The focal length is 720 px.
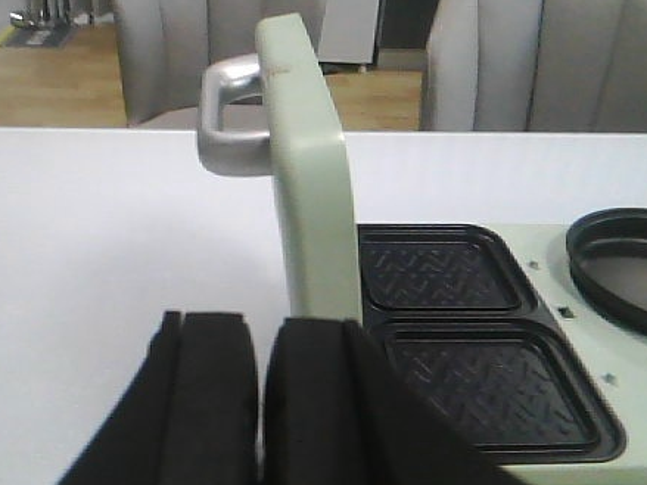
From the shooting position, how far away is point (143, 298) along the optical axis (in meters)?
0.596

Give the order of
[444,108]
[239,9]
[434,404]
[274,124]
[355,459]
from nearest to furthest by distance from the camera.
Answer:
1. [355,459]
2. [274,124]
3. [434,404]
4. [444,108]
5. [239,9]

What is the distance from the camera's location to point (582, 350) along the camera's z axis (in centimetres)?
49.2

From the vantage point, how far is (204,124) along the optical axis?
355 millimetres

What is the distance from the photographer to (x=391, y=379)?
0.096m

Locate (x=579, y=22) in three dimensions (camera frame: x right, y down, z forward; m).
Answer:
(0.473, -0.408, 1.366)

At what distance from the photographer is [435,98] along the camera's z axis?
1.301 metres

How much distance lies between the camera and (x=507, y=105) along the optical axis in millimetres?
1419

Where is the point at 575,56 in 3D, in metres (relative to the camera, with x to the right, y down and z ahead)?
(0.470, -0.349, 1.382)

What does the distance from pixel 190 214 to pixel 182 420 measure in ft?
2.105

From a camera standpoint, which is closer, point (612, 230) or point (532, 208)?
point (612, 230)

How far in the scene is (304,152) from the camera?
12.06 inches

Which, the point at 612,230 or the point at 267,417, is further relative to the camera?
the point at 612,230

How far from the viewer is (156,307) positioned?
589 mm

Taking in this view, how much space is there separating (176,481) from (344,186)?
0.233 m

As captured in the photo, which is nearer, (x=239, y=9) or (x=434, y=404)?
(x=434, y=404)

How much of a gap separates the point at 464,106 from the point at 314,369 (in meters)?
1.318

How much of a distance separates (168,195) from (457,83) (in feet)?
2.464

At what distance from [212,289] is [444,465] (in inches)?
21.50

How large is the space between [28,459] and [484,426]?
27.7cm

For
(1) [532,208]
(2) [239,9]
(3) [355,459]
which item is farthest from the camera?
(2) [239,9]

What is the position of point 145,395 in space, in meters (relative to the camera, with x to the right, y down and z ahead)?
(-0.022, 0.019, 0.090)

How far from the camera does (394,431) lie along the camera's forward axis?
0.084 metres
